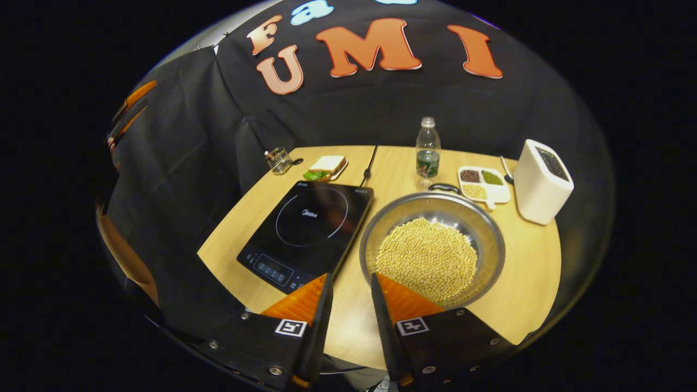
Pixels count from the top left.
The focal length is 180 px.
**Need to know the nearer one: the spot at pixel (472, 243) or the sandwich at (326, 166).**
The spot at pixel (472, 243).

**Tell me how much more distant the spot at pixel (370, 172) is than the black induction cooktop at (307, 231). Report lengths in millimeters.**
173 millimeters.

